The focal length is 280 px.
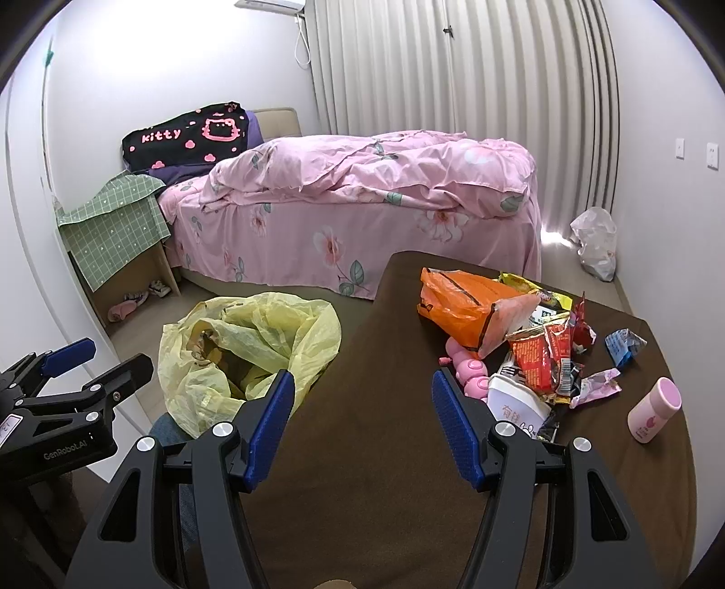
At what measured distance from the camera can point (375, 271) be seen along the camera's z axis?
0.688m

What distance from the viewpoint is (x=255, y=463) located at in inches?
2.57

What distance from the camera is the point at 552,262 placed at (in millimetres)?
1504

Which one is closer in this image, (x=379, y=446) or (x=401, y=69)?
(x=379, y=446)

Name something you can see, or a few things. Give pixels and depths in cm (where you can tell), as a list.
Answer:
- white cup (517, 403): 20.6 cm
- pink toy (467, 367): 26.3 cm
- brown table (363, 476): 19.6 cm
- pink bottle (655, 410)
- orange bag (462, 307): 27.7 cm
- blue wrapper (625, 345)

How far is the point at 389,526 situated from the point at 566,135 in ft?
7.770

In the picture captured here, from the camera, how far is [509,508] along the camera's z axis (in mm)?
44

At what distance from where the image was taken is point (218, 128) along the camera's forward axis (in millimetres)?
1543

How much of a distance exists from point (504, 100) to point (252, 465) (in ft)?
7.918

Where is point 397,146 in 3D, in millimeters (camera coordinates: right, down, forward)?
(118, -544, 850)

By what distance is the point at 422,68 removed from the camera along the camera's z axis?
1647mm

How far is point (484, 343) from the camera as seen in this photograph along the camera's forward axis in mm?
262

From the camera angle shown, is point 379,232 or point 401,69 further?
point 401,69

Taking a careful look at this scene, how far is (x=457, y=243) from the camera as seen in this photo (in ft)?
1.766

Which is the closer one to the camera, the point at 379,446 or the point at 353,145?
the point at 379,446

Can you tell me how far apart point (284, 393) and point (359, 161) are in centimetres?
70.5

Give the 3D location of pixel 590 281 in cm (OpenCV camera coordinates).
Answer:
(138.8, -14.3, 129.8)

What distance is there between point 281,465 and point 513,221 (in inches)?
21.07
